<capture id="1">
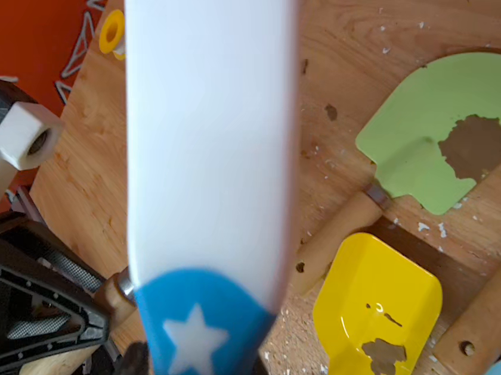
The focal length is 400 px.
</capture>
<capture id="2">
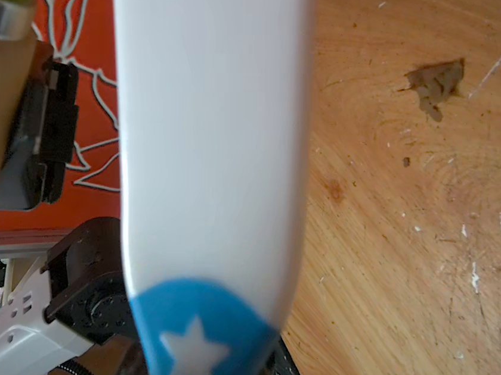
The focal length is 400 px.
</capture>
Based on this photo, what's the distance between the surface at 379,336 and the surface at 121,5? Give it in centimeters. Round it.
About 24 cm

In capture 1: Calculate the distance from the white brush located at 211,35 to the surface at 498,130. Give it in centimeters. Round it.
About 26 cm

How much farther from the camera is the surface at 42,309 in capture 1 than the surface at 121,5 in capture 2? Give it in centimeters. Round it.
18 cm

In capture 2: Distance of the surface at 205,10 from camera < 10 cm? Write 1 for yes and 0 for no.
1

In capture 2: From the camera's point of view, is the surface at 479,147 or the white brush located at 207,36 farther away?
The surface at 479,147

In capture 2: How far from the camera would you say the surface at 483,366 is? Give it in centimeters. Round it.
About 20 cm

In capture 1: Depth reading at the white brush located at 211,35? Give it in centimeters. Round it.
About 6 cm

